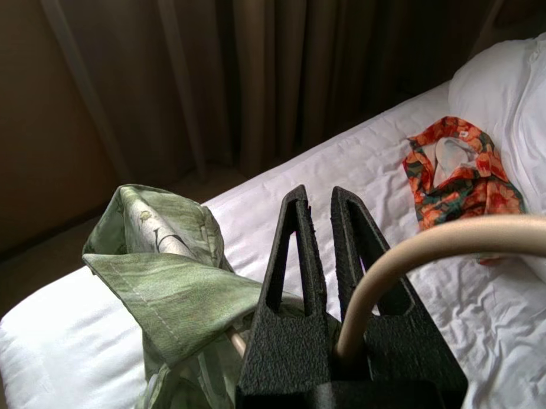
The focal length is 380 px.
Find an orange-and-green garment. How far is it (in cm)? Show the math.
Position in the image: (456, 182)
Opposite edges: (409, 184), (501, 160)
Size in pixels = √((501 - 409)² + (184 - 160)²) = 95 px
Physical size ≈ 23.1 cm
Depth = focal length × physical size / size in pixels = 380 × 23.1 / 95 = 92.4 cm
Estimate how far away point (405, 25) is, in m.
1.87
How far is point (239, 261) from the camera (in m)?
0.86
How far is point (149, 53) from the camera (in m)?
1.60
